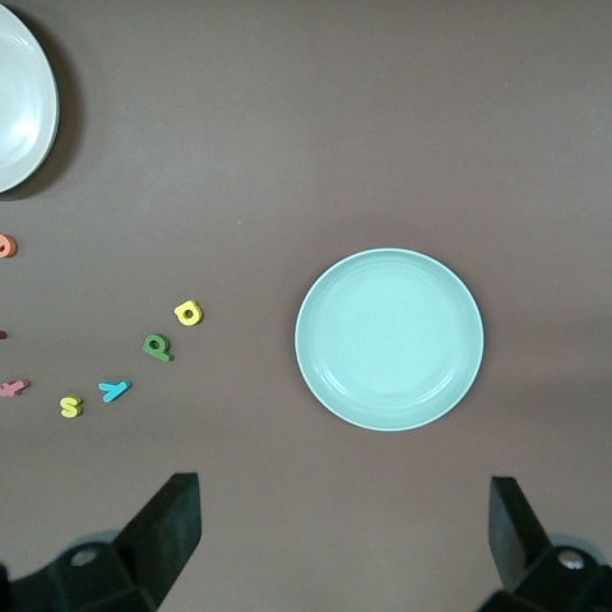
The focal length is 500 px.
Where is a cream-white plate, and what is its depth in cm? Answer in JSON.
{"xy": [14, 94], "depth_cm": 51.2}
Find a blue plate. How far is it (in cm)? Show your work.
Position in the image: (388, 338)
Opposite edges: (295, 339), (482, 339)
Size in the image = 482 - 295 = 187 px
Real size ≈ 19.9 cm
Depth = focal length × real size / size in the image = 500 × 19.9 / 187 = 53.2 cm
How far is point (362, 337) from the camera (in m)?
0.543
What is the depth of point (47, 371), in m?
0.570
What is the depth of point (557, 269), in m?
0.527
